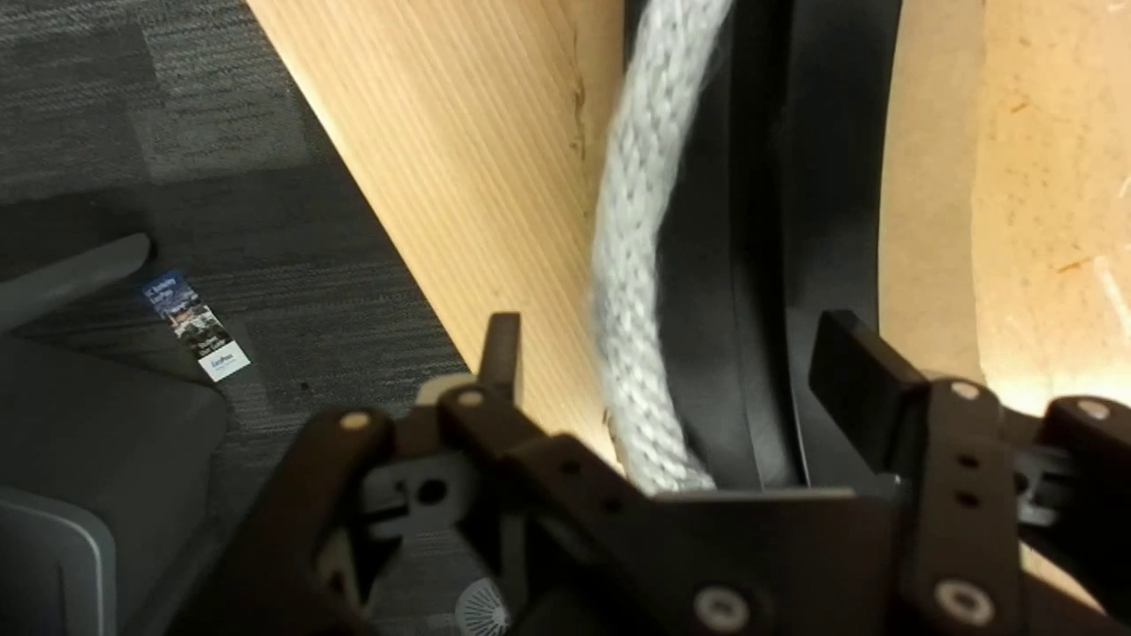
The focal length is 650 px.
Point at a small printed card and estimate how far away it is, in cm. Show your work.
Position in the image: (178, 306)
Opposite edges: (157, 278), (233, 372)
Size in the image = √((233 − 157)² + (372 − 278)²) = 121 px
True size ≈ 21.8 cm
Depth = focal length × true size / size in the image = 650 × 21.8 / 121 = 117.1 cm
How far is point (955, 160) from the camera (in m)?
0.18
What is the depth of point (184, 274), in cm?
119.3
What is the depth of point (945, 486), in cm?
8.8
